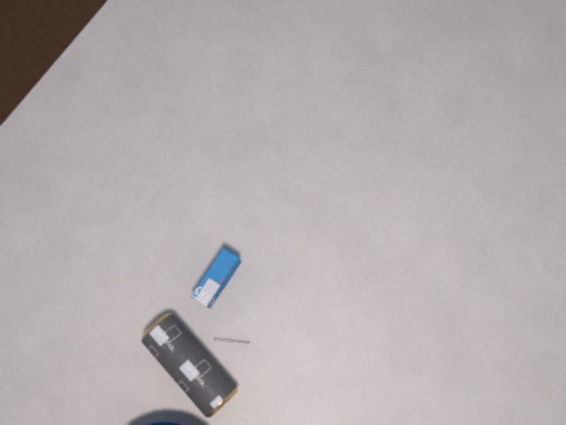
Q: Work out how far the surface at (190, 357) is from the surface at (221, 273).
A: 11 cm
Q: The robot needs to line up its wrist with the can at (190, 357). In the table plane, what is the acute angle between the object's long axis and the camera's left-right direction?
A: 47°
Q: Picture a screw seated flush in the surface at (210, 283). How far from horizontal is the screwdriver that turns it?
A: 90°
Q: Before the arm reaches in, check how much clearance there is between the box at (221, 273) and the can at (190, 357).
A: 3 cm
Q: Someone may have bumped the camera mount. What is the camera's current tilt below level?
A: 77°
